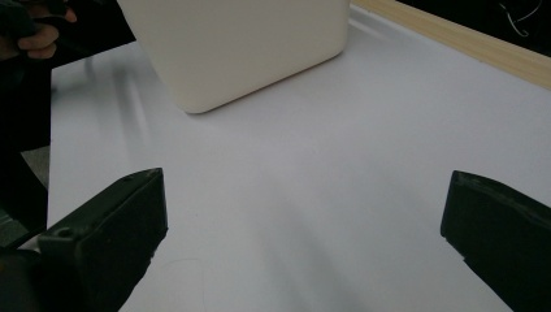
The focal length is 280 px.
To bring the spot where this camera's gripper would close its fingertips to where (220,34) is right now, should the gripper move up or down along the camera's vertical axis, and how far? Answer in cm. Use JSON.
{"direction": "up", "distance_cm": 12.8}

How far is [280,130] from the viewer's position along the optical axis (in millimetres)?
309

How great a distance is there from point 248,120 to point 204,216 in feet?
0.415

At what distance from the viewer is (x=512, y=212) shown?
6.5 centimetres

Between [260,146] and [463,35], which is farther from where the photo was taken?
[463,35]

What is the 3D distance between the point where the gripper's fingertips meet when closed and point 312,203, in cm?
13.7

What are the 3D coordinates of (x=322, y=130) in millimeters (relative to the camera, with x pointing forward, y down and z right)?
(300, -27, 51)

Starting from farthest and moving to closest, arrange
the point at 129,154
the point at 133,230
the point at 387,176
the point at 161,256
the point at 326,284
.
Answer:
the point at 129,154 → the point at 387,176 → the point at 161,256 → the point at 326,284 → the point at 133,230

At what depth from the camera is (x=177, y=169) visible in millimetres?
293

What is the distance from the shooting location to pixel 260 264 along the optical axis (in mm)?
214

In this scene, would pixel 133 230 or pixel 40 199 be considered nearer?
pixel 133 230

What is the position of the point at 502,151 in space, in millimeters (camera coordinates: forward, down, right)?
(251, -4, 204)

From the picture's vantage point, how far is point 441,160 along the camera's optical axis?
0.254 m

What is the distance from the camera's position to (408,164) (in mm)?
256

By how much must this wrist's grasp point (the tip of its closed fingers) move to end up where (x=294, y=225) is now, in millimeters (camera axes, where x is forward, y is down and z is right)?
(119, 51, 7)

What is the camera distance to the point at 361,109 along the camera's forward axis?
12.31 inches

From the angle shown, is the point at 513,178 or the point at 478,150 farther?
the point at 478,150

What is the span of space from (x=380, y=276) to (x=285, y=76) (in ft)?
0.830

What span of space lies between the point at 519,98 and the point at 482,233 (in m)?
0.305

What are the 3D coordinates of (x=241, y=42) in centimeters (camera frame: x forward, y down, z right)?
(29.8, -12.0, -3.6)

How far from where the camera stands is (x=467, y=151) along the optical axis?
0.256 metres

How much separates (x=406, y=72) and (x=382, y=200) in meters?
0.193

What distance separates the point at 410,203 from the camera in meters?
0.231

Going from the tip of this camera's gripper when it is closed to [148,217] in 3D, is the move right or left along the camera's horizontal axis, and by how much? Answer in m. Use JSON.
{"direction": "left", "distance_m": 0.043}

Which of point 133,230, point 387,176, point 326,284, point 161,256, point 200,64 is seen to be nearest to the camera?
point 133,230

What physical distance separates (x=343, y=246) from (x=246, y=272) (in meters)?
0.076

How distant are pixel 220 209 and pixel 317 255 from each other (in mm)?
94
